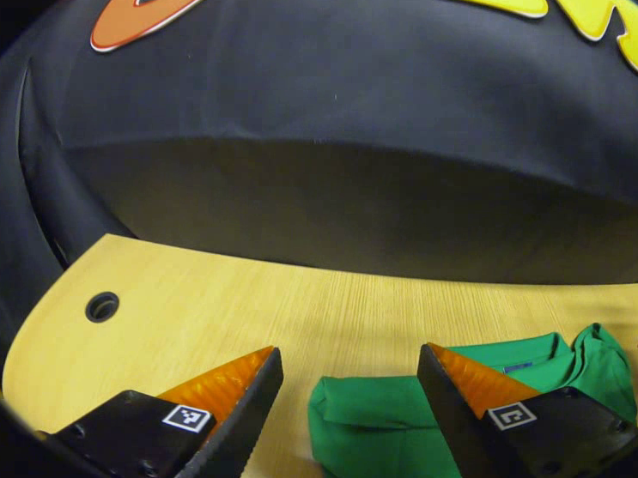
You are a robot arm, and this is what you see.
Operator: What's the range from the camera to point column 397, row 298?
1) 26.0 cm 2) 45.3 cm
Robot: 1) 26.0 cm
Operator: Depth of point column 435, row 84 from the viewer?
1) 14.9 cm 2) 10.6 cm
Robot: 1) 14.9 cm
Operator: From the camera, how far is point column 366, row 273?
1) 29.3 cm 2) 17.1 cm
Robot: 1) 29.3 cm
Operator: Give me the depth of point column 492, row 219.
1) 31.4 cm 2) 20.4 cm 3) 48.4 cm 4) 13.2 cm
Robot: 2) 20.4 cm
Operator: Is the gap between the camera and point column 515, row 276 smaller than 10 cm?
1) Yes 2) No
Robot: 2) No
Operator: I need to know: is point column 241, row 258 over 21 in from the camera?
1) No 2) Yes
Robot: 1) No
